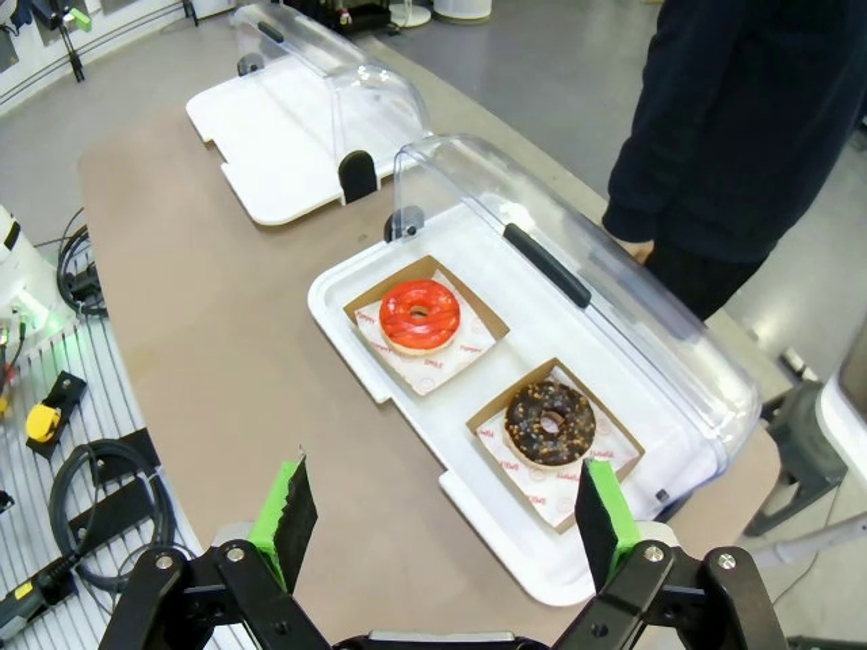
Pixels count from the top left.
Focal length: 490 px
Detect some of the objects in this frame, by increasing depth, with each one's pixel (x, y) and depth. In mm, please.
1. white tray with clear lid: [564, 291]; 374 mm
2. cardboard food tray: [552, 493]; 461 mm
3. chocolate frosted donut: [549, 423]; 477 mm
4. red frosted donut: [420, 317]; 539 mm
5. yellow and black button: [42, 420]; 595 mm
6. white tray with clear lid: [304, 98]; 815 mm

